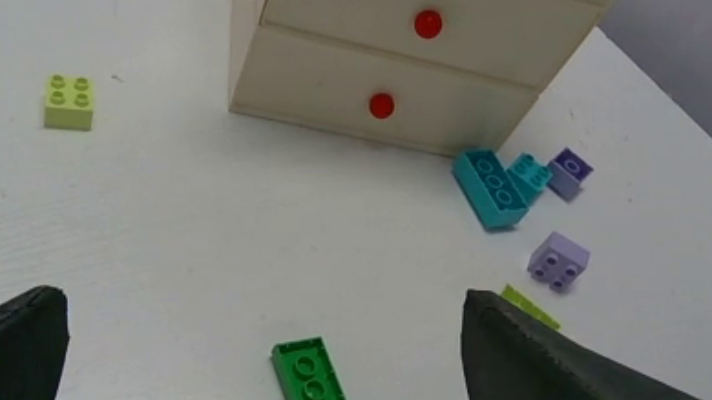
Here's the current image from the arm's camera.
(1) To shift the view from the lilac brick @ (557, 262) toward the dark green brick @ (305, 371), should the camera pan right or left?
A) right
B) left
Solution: B
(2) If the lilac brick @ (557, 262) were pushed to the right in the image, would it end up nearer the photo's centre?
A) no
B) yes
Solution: A
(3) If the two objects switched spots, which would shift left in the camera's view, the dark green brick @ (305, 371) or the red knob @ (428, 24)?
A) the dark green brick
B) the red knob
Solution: B
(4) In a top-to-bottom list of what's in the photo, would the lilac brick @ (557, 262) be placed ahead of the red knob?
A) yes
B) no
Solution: B
